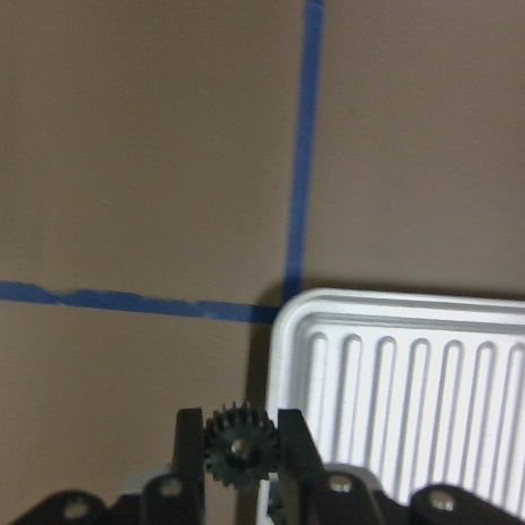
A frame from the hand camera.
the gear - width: 0.018 meters
